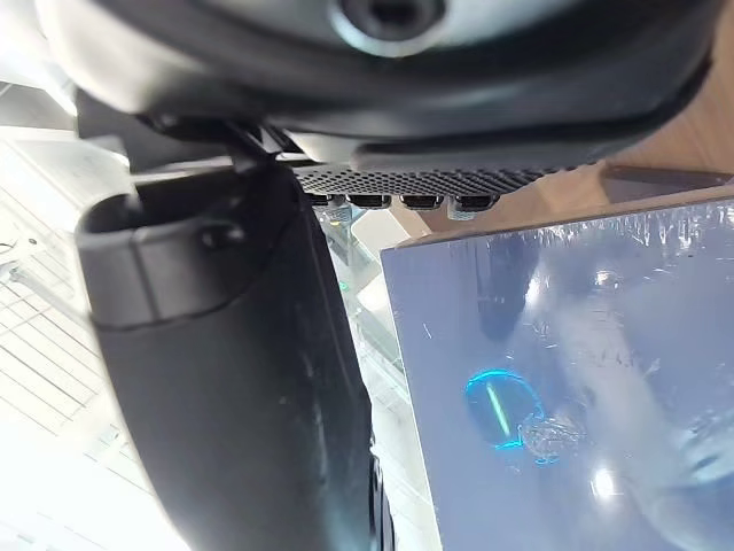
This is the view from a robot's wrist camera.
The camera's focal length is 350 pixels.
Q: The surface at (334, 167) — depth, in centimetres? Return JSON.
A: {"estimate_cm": 7}
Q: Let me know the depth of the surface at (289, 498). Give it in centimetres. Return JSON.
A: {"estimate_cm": 6}
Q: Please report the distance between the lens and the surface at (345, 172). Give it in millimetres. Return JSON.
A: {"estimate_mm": 76}
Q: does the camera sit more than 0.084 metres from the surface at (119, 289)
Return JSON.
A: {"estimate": false}
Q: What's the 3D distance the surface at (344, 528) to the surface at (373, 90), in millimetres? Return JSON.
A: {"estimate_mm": 84}
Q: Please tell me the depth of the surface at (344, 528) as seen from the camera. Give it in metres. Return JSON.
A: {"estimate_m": 0.08}
